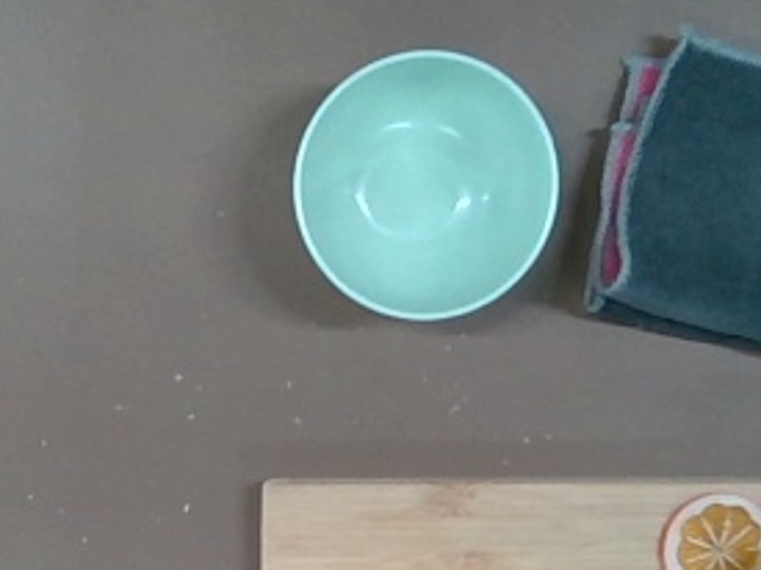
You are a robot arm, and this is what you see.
Teleop here, how wide is the green bowl located at column 427, row 170 so I can set the jaws? Just about 12 centimetres.
